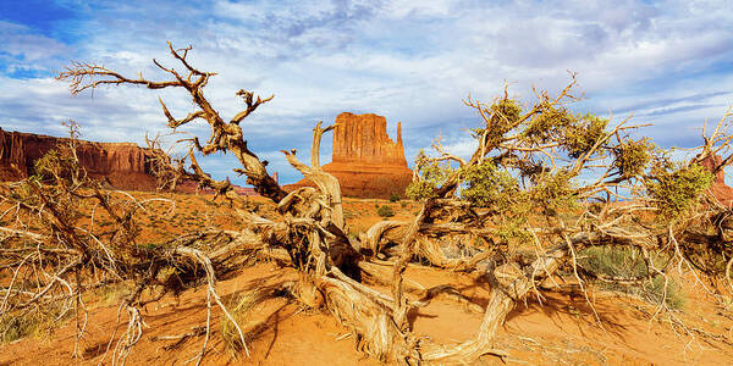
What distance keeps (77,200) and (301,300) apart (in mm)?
4201

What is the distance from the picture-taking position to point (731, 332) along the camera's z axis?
8.13 meters

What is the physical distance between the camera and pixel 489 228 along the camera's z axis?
7098 mm

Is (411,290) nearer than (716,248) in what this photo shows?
No

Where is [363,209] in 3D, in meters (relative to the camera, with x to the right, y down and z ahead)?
(-0.34, 2.97, 41.06)

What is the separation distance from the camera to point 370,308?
590 cm

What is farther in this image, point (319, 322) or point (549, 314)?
point (549, 314)

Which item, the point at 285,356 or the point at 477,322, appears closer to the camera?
the point at 285,356

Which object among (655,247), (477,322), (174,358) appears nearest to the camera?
(174,358)

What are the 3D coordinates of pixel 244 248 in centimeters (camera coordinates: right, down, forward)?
(-248, 134, 743)

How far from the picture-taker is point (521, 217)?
20.2 ft

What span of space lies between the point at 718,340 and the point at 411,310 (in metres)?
6.65

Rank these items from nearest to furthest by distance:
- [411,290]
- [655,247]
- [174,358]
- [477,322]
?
[174,358]
[655,247]
[477,322]
[411,290]

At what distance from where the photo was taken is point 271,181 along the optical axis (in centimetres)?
830

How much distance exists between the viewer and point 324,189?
8453 mm

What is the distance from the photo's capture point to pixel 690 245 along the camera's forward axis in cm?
654

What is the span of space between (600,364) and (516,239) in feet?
7.79

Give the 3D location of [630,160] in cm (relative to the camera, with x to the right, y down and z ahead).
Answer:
(477, -41, 656)

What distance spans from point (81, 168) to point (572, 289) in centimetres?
1112

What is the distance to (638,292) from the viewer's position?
1045 centimetres

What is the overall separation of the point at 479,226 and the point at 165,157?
637 centimetres

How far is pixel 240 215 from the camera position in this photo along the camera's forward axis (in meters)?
7.74

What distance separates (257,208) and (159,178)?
6.75ft
